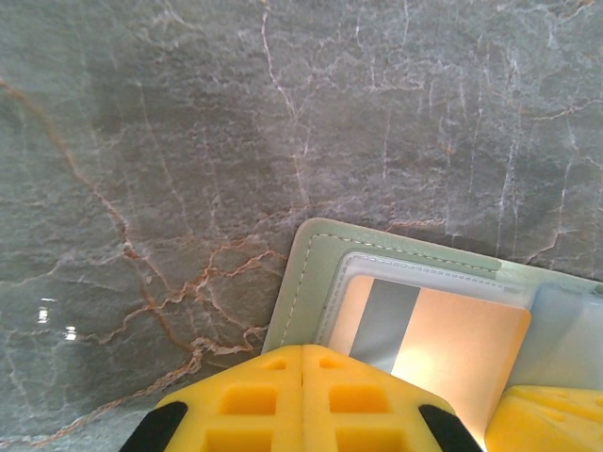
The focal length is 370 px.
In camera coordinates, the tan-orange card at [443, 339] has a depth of 0.100 metres.
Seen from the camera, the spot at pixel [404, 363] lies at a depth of 0.099 metres.
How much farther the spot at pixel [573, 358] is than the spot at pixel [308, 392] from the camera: 0.051 metres.
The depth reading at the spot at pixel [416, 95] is 0.084 metres.
